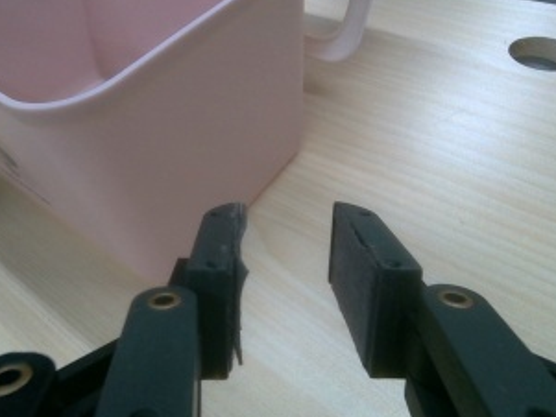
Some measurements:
Compared to the spot at pixel (109,161), how much farther from the lens is the spot at pixel (39,8), in cm?

About 13.9 centimetres.

How far is the spot at pixel (39,8) from the spot at pixel (21,297), in cm?

About 21.2 centimetres.

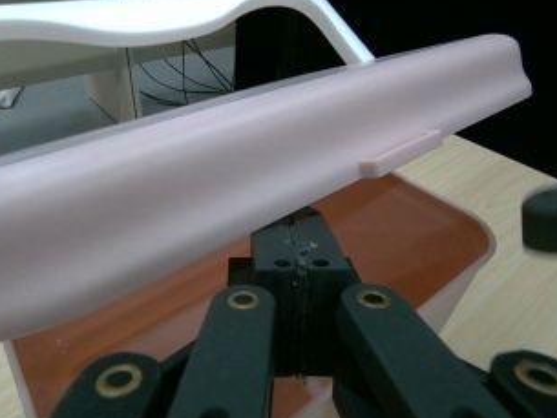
Compared to the spot at pixel (105,283), how much farther from the lens is the spot at pixel (493,274), in cm?

About 29.8 centimetres.

How far is the spot at pixel (105,283) from the spot at pixel (318,194), in cm?

About 5.6 centimetres.

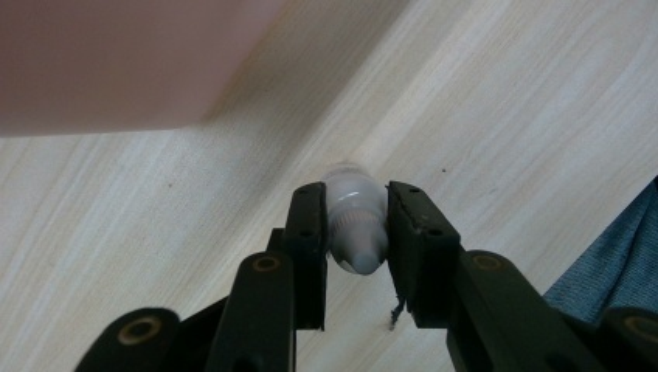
Compared to the spot at pixel (315,287), how much farther from the lens is the spot at pixel (592,36), in cm?

About 7.4 centimetres.

How far is the spot at pixel (430,36) from the spot at pixel (318,78), in cm?

About 5.3 centimetres.

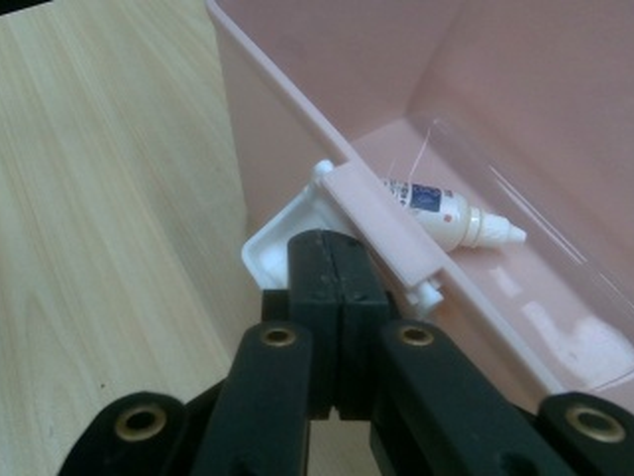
Compared to the spot at pixel (286,294), how much farther from the lens is the spot at pixel (555,252), in cm?

About 16.0 centimetres.

How far is the spot at pixel (365,108) from the spot at pixel (8,22), in cm?

About 27.9 centimetres.

